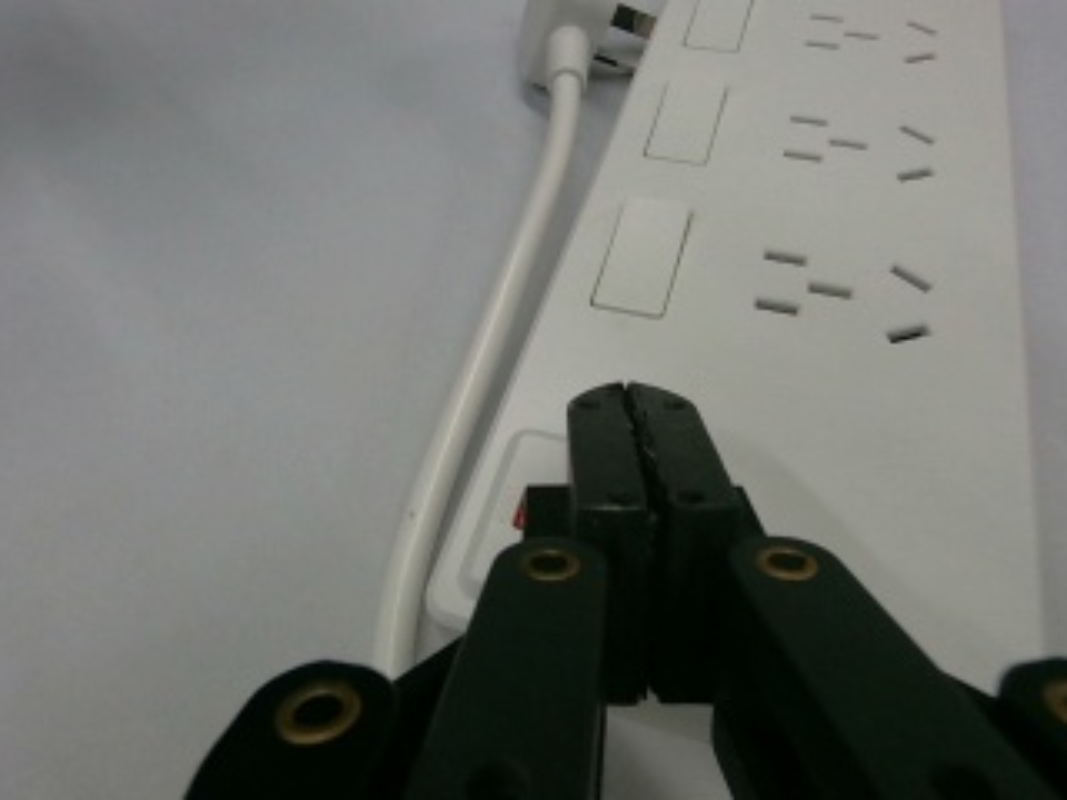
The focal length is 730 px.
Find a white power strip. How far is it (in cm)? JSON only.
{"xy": [785, 281], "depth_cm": 13.5}
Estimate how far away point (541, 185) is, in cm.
16.3
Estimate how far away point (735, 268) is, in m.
0.14
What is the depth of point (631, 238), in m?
0.14
